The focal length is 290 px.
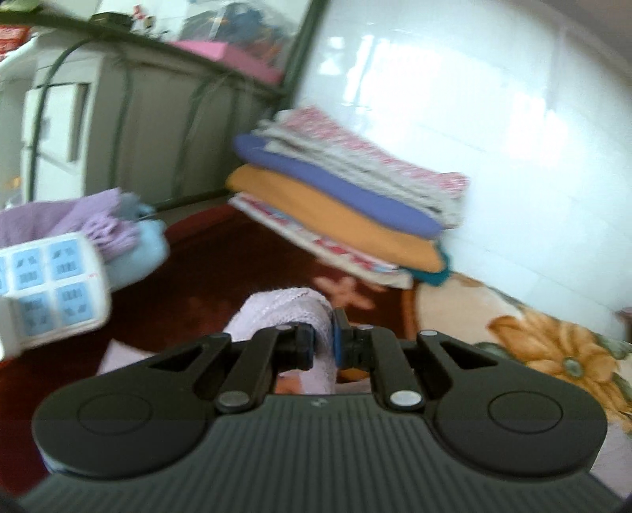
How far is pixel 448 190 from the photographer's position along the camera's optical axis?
1.881ft

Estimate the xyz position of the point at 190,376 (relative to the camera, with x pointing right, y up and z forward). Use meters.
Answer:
(-0.034, -0.034, 0.065)

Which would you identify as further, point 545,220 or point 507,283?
point 507,283

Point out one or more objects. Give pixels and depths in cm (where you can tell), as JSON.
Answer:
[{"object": "pale lilac cable-knit cardigan", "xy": [284, 312]}, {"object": "dark red floral blanket", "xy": [221, 272], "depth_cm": 38.6}, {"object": "white tiled wall", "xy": [454, 99], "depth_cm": 64.2}]

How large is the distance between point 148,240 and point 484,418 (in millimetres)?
359

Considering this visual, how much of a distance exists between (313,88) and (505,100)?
53.2cm

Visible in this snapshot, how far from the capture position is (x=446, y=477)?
1.38 inches

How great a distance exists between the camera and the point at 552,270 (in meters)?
0.683

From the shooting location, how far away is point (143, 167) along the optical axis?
0.425 metres

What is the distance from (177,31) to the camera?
513mm

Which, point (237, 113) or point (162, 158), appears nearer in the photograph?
point (162, 158)

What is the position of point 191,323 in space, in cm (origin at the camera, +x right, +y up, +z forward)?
(-14.1, -8.6, 29.0)

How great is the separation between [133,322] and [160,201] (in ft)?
0.991

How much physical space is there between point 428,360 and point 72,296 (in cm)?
28.1

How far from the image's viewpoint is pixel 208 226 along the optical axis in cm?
44.9

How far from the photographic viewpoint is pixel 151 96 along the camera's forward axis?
37.2cm

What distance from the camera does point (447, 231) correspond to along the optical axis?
29.90 inches

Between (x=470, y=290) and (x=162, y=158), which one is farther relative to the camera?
(x=470, y=290)
